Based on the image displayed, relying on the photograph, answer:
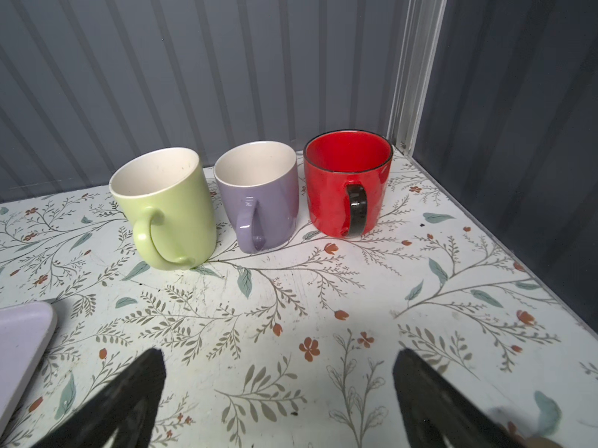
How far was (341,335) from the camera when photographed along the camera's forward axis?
213 millimetres

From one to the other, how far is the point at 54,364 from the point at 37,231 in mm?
234

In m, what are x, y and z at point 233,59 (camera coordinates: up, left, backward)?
(0.235, 0.101, -0.370)

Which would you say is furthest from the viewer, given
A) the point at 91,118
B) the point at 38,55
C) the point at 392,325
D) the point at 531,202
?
the point at 91,118

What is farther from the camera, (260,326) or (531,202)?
(531,202)

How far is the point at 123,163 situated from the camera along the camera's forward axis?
0.43 meters

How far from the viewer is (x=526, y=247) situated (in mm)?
299

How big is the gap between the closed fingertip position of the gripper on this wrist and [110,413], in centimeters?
5.2

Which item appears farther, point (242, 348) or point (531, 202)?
point (531, 202)

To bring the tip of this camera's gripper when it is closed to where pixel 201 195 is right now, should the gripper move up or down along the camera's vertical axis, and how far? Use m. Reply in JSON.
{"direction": "up", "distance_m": 0.074}

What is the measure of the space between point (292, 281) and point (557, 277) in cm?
26.5

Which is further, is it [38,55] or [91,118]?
[91,118]

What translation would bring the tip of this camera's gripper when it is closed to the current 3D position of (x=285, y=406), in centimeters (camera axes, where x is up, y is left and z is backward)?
(-7.2, 0.1, -8.4)

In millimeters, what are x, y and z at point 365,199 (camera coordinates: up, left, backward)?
(20, -55, -219)

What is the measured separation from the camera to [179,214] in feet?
0.71

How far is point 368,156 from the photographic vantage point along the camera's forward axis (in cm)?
29.1

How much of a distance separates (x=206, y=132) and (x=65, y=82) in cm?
20.9

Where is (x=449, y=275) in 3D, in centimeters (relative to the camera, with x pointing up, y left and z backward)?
(-4.5, -13.9, -24.8)

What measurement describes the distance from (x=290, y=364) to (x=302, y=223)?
0.517 ft

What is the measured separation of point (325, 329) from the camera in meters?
0.22

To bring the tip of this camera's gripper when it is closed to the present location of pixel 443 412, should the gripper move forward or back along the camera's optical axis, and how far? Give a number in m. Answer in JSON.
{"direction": "back", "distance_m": 0.022}

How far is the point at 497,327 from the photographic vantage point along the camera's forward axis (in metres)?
0.21

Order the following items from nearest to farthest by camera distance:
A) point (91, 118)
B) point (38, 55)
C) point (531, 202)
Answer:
point (531, 202), point (38, 55), point (91, 118)

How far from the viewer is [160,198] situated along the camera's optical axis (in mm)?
199

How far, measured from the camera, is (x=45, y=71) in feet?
1.09

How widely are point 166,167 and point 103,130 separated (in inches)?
9.78

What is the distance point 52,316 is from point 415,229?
14.85 inches
